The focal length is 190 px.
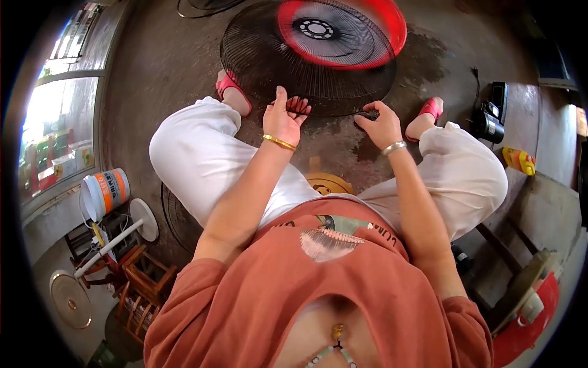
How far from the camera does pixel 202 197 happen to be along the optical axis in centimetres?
31.0

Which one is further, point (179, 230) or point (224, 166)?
point (179, 230)

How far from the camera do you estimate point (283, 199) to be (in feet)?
1.345

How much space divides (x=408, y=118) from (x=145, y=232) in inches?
64.76

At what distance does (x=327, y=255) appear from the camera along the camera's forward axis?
0.760 feet

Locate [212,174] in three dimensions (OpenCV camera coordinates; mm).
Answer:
(-170, -22, 312)

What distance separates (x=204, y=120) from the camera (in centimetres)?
33.1

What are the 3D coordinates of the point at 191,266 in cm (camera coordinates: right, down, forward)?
(-17.7, 12.3, 23.1)

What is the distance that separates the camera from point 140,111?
671mm

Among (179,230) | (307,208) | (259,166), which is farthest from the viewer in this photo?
(179,230)

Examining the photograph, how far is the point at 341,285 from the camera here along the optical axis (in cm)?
18.3

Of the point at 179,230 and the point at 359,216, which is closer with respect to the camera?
the point at 359,216

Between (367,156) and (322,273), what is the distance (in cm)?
61.2

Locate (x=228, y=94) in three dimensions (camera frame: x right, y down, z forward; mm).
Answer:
(-281, -333, 579)

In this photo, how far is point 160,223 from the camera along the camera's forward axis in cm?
91.8

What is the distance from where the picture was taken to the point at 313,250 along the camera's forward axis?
230 millimetres

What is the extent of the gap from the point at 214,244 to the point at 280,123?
0.795ft

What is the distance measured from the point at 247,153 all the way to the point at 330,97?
1.328ft

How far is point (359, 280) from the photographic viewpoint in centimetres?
18.8

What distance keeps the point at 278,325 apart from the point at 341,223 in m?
0.185

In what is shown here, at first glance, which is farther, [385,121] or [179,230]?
[179,230]

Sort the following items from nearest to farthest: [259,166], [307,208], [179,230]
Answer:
[259,166], [307,208], [179,230]

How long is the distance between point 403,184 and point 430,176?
0.116 metres
